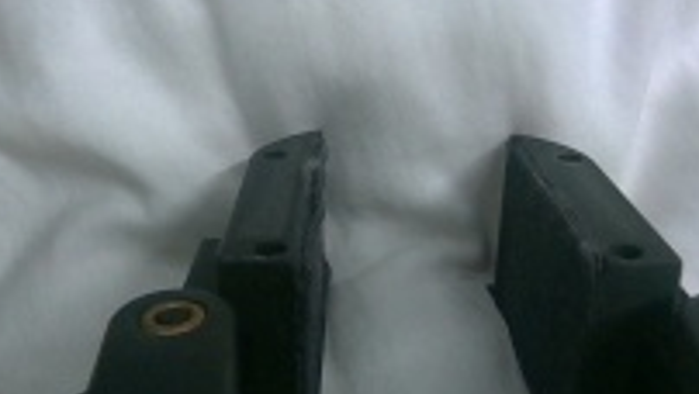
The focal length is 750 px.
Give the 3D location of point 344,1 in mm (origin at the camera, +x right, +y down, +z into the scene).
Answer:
(-1, -29, 112)

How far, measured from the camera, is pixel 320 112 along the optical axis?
0.375ft

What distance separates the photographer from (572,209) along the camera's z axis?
0.085 meters

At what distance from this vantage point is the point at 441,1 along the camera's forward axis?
0.114 meters

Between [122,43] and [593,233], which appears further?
[122,43]

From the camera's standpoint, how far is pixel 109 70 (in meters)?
0.112

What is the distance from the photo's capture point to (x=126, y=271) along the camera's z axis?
0.110 meters

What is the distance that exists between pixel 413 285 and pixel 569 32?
4.8cm

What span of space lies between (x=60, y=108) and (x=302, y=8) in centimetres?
3.9

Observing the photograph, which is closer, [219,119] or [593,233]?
[593,233]

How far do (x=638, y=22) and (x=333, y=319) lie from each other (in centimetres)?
7.3

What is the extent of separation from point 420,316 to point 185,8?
5.8 cm

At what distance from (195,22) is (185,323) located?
0.185ft

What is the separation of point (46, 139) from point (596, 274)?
8.1cm

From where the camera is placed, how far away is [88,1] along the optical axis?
0.113 metres

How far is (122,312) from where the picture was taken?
0.238 feet

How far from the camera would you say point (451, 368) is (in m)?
0.102

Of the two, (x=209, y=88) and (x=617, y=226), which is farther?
(x=209, y=88)

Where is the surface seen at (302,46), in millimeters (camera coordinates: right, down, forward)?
(-7, -23, 112)

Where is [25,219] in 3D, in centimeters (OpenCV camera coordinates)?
(-4.9, 0.3, 11.3)

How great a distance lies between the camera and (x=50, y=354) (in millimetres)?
103
